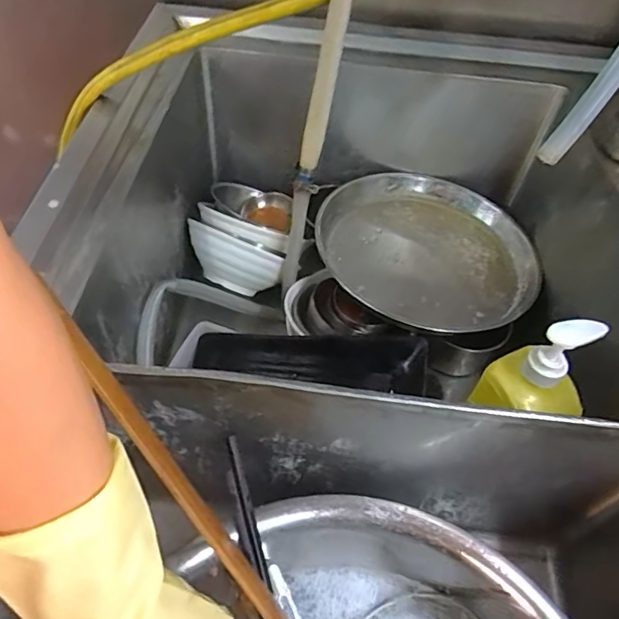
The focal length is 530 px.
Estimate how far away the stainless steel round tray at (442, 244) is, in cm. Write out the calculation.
Endpoints: (316, 215), (540, 290)
True size ≈ 34.0 cm
Apparent size = √((540 - 316)² + (290 - 215)²) = 236 px
Distance from the camera = focal length × true size / apparent size = 530 × 34.0 / 236 = 76.4 cm
